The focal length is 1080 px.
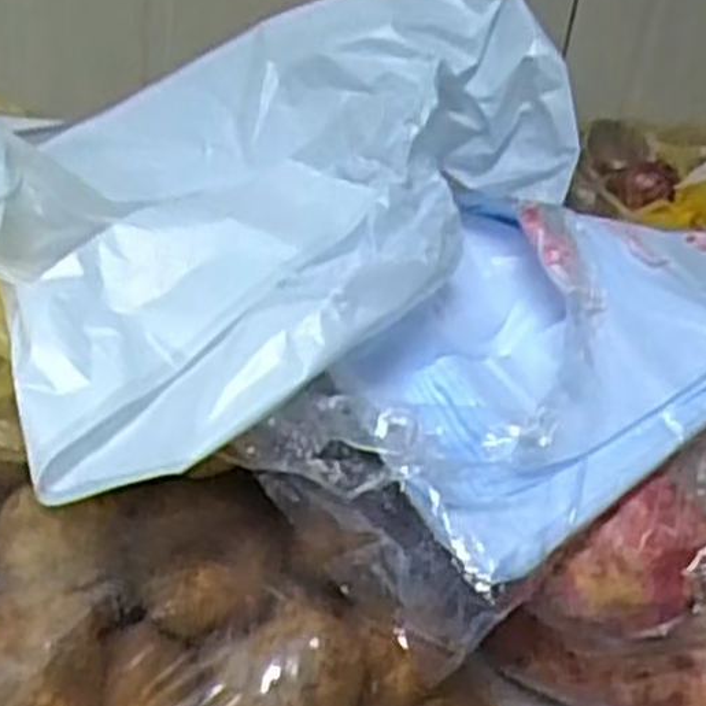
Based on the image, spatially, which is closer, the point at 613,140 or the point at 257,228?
the point at 257,228

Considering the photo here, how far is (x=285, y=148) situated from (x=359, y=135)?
3.2 centimetres

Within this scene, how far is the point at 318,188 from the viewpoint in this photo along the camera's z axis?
0.389 m

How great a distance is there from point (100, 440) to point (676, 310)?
0.806 feet

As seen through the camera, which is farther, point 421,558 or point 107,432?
point 421,558

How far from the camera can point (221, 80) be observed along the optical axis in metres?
0.436

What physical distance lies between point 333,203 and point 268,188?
0.091 feet

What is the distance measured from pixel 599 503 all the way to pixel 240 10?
728 millimetres

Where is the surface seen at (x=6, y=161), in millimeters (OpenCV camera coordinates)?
(-118, -65, 369)

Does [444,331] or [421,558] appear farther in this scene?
[444,331]

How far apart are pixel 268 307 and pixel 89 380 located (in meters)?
0.061

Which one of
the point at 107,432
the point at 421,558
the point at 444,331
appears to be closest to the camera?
the point at 107,432

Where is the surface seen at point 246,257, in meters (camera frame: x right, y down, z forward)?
(-0.036, -0.032, 0.361)

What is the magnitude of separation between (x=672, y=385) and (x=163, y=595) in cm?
21.3

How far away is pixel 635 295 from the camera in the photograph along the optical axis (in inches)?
17.49

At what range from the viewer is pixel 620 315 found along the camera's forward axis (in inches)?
16.80

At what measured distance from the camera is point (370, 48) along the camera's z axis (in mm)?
403

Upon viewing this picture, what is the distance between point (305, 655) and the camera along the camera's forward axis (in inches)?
15.68

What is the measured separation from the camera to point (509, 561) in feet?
1.203

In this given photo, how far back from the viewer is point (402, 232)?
0.375m

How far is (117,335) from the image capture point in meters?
0.349

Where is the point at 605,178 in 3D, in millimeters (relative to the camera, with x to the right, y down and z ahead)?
(169, -116, 731)

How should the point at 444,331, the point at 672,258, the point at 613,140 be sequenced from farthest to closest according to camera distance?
1. the point at 613,140
2. the point at 672,258
3. the point at 444,331
